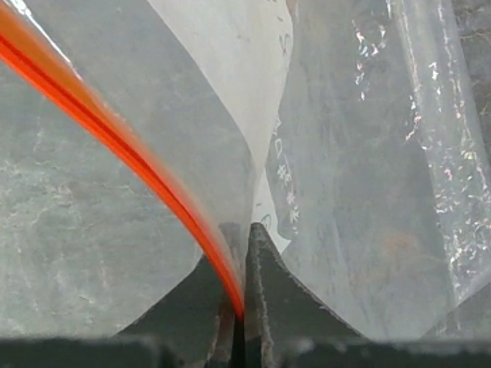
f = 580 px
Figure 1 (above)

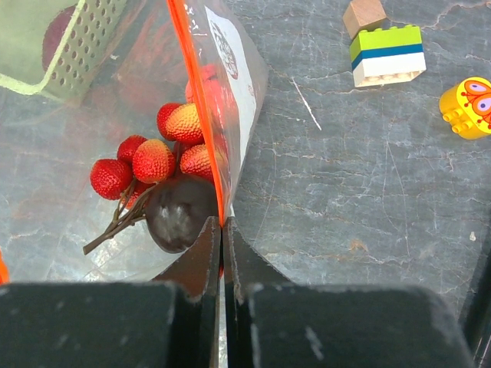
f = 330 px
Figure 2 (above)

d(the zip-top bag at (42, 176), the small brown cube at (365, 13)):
40 cm
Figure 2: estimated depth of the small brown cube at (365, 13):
36 cm
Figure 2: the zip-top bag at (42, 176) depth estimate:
37 cm
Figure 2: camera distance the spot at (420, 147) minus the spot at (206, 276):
30 cm
